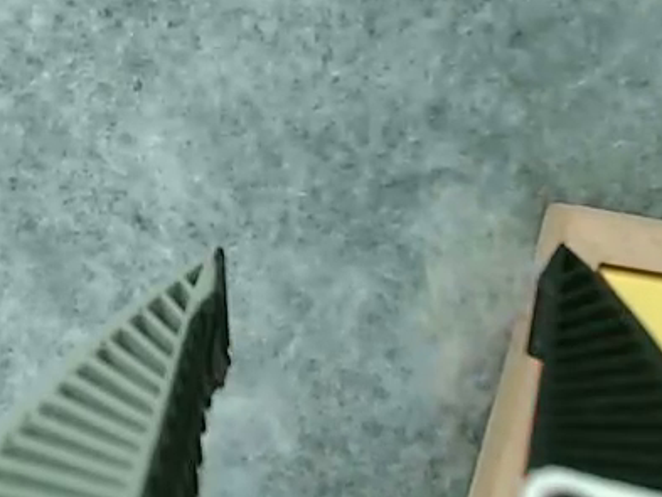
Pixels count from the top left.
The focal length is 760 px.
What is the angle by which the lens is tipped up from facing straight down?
20°
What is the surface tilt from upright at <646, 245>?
88°
